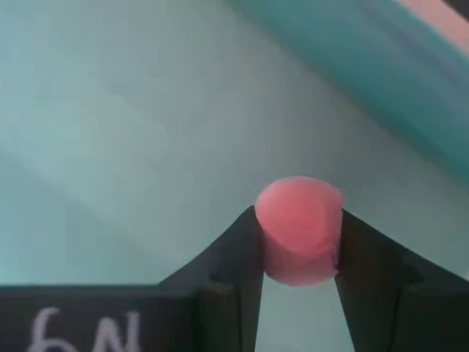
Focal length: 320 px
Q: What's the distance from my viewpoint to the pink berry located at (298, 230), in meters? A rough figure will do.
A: approximately 0.09 meters
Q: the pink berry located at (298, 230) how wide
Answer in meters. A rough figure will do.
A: approximately 0.02 meters
